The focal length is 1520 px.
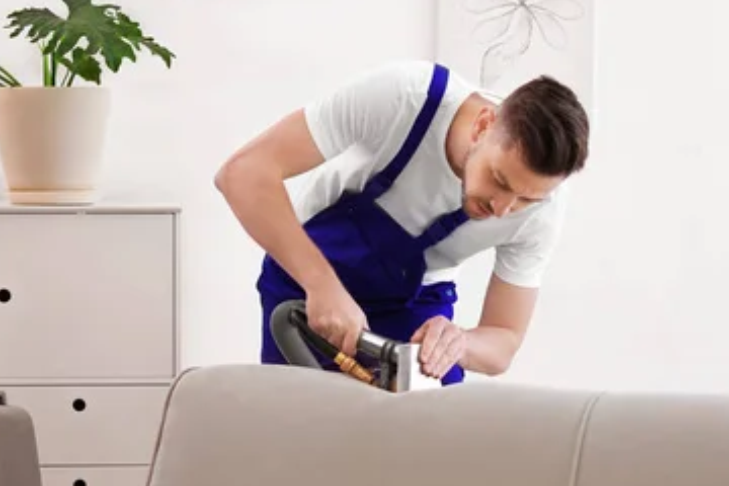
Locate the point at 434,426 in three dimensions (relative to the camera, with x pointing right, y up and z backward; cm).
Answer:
(11, -29, -243)

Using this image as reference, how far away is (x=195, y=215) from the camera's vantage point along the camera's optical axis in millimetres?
4186

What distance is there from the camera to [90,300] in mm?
3727

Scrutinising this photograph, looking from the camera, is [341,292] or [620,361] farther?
[620,361]

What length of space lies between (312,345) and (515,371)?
161 centimetres

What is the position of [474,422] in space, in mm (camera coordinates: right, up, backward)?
(175, -284, -2421)

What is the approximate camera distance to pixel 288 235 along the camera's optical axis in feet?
8.99

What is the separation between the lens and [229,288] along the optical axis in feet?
13.9

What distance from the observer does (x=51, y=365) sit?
12.2 feet

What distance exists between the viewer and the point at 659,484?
228 centimetres

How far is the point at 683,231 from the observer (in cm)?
438

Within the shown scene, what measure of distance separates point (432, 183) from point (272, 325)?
39 cm

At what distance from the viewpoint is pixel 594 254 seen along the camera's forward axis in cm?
435

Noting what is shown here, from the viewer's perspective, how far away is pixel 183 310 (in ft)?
13.8

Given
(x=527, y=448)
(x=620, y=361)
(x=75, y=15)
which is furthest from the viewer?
(x=620, y=361)

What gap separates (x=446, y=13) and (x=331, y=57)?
0.34 metres

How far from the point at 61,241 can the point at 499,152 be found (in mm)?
1532

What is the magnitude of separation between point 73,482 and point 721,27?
2.21 m

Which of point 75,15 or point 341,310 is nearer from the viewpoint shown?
point 341,310

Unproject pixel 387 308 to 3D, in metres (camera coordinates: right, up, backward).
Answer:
(0.05, -0.13, -2.98)

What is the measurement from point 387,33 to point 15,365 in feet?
4.55

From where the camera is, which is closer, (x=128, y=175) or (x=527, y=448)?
(x=527, y=448)

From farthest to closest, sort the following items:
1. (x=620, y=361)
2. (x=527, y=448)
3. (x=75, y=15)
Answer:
(x=620, y=361)
(x=75, y=15)
(x=527, y=448)
